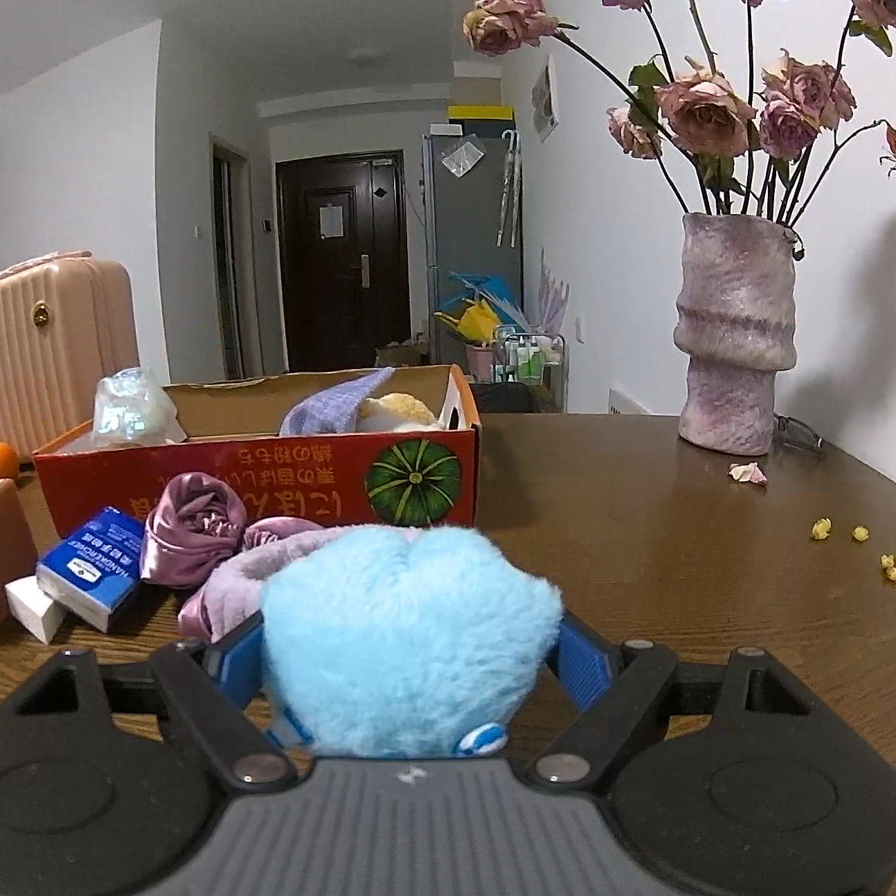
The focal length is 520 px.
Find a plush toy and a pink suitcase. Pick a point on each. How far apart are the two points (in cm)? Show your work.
Plush toy: at (406, 644), depth ≈ 10.9 cm
Pink suitcase: at (18, 353), depth ≈ 43.8 cm
Gap in the image plane ≈ 48.4 cm
Depth gap = 43.8 - 10.9 = 32.9 cm
Total distance = √(gap in the image plane² + depth gap²) = √(48.4² + 32.9²) = 58.5 cm
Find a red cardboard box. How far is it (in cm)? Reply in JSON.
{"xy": [334, 478], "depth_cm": 31.1}
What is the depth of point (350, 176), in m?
4.030
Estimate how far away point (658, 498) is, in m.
0.366
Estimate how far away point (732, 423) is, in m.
0.438
